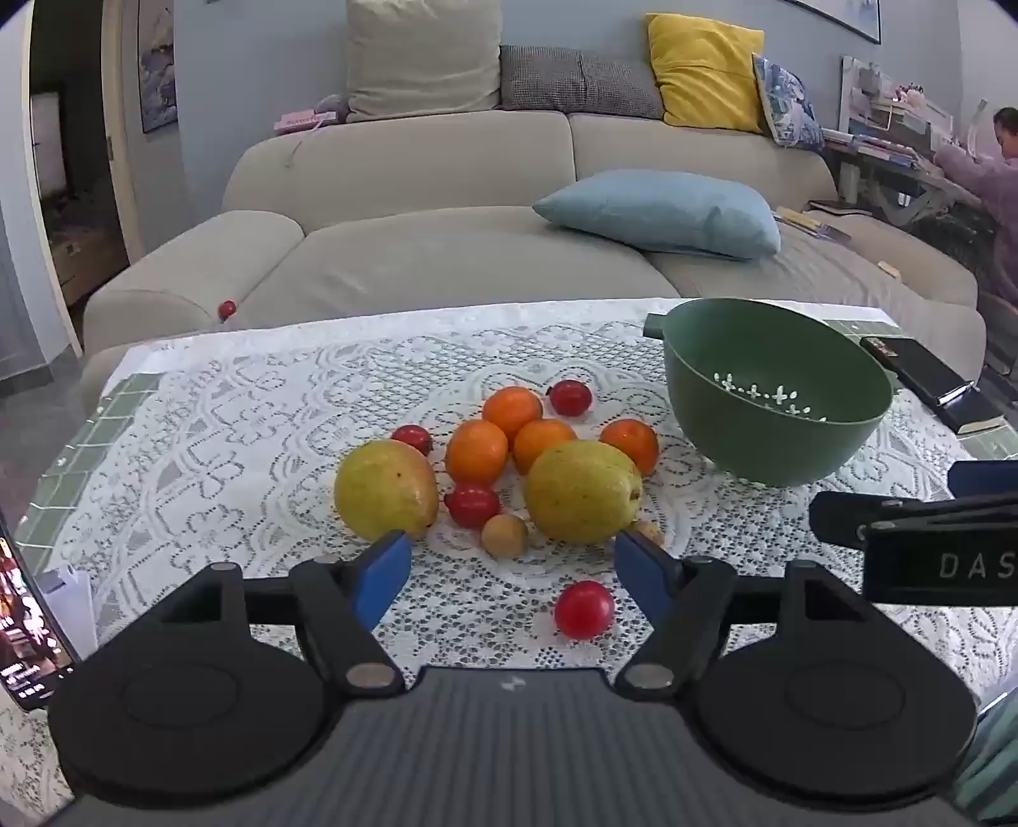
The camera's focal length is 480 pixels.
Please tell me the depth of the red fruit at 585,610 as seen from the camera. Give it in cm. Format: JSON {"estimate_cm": 22.5}
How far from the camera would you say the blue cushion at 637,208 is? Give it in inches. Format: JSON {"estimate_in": 29.8}
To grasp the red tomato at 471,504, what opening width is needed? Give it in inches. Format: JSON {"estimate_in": 1.1}
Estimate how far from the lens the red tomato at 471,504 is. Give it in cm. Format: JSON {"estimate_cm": 28.5}
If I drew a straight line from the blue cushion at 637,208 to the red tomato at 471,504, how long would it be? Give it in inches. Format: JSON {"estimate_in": 27.0}
